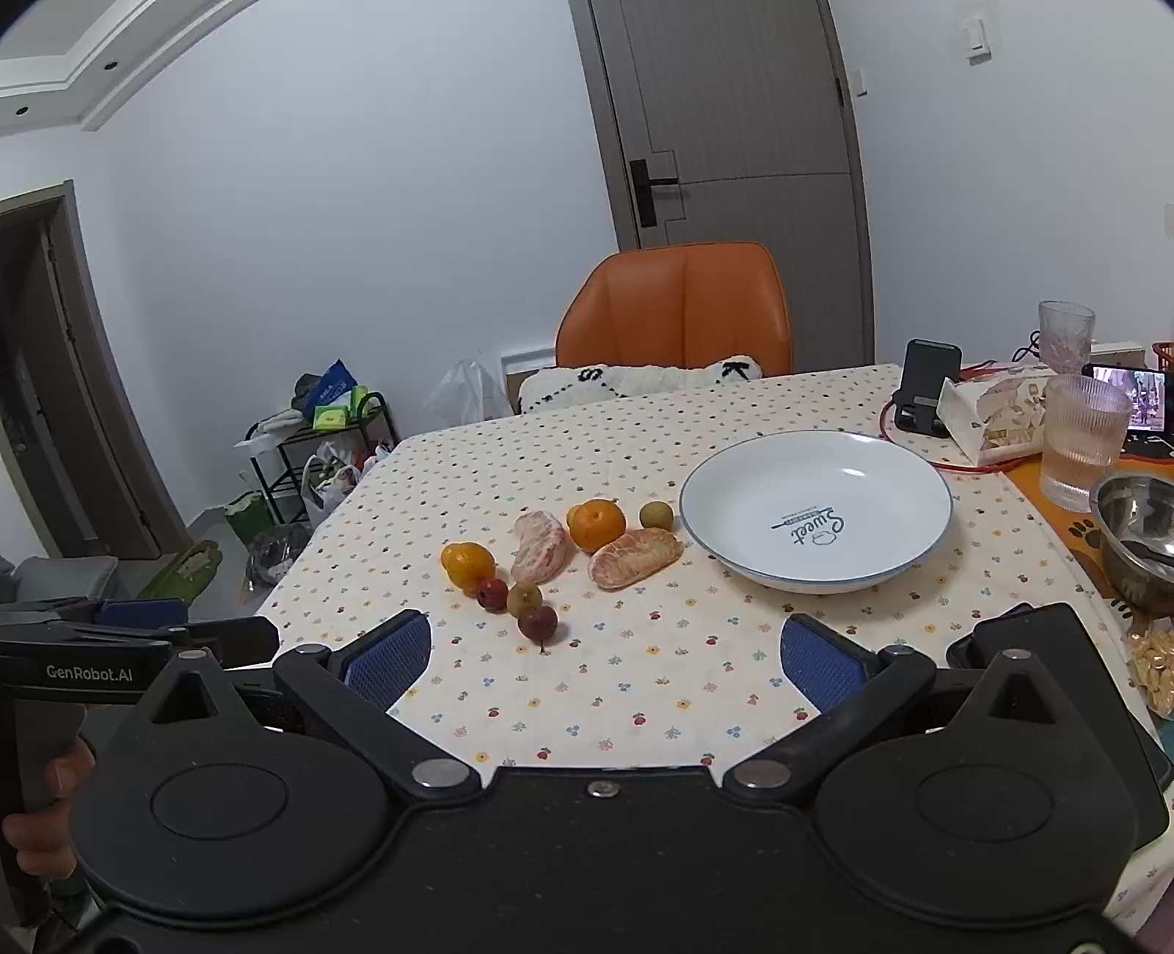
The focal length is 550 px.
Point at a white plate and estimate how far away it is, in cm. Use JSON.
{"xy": [805, 511], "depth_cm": 41.8}
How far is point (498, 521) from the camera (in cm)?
50.6
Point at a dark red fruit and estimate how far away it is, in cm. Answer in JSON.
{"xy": [491, 591], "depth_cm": 38.8}
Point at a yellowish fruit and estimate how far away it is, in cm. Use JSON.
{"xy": [654, 514], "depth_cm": 43.6}
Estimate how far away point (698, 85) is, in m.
1.437
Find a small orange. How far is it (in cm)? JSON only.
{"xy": [596, 521], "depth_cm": 41.8}
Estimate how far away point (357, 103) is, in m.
1.489
